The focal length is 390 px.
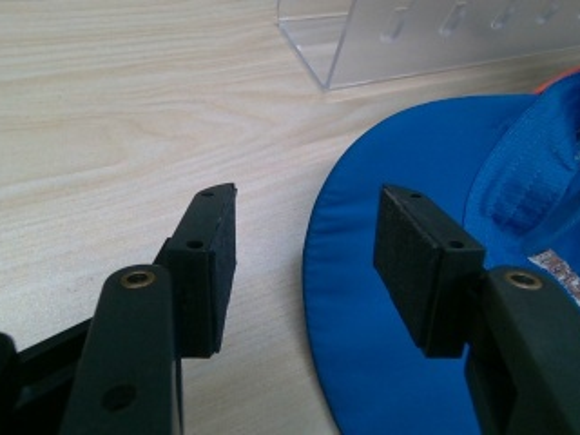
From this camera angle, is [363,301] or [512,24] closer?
[363,301]

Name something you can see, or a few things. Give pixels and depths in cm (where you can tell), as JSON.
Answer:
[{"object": "clear plastic rack", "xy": [441, 42]}, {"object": "blue cap", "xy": [425, 151], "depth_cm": 17.2}]

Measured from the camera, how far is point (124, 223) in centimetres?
14.8

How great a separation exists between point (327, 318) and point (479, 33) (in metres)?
0.190

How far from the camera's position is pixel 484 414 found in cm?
7.0

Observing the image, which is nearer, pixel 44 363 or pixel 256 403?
pixel 44 363

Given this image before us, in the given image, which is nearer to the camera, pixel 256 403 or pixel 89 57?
pixel 256 403

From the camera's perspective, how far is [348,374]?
13.4cm

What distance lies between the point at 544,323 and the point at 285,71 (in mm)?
186

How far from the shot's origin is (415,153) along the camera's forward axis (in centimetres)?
17.0

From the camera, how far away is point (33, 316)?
12.5cm

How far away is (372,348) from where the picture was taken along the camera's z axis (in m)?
0.140

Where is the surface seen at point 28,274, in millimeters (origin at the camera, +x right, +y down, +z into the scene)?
(-89, 19, 131)

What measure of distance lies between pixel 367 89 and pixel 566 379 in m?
0.193

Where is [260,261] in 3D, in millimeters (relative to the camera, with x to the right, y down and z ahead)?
(-12, 17, 152)

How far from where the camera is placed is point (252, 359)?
0.432ft

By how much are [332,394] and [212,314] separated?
0.223 ft

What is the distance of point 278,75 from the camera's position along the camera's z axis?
0.696 feet
